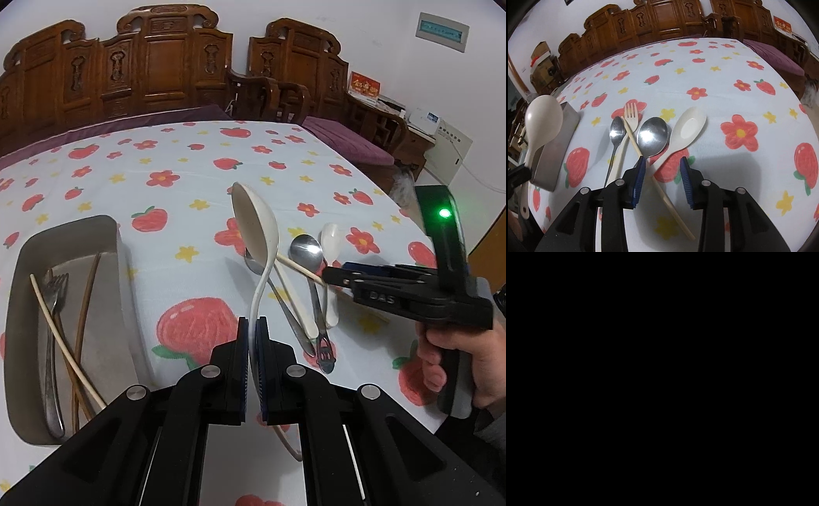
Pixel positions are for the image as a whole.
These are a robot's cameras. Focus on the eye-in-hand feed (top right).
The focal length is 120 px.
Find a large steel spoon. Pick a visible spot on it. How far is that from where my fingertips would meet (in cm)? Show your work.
Where the fingertips would meet: at (663, 163), depth ≈ 12.9 cm
Large steel spoon: at (653, 133), depth ≈ 14.1 cm
Ahead = object depth − fingertip depth = 14.1 − 12.9 = 1.2 cm
Right of the fingertips ≈ -1.3 cm
Down from the fingertips ≈ -3.3 cm
Straight-line distance = √(ahead² + right² + down²) = √(1.2² + (-1.3)² + (-3.3)²) = 3.7 cm
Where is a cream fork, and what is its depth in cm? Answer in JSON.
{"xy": [631, 111], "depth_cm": 18.9}
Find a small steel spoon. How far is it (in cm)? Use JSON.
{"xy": [617, 129], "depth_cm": 16.7}
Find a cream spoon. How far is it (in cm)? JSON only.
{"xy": [688, 128], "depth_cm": 14.8}
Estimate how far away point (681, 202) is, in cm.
10.6
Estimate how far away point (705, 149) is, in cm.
13.2
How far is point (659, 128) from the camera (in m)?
0.142
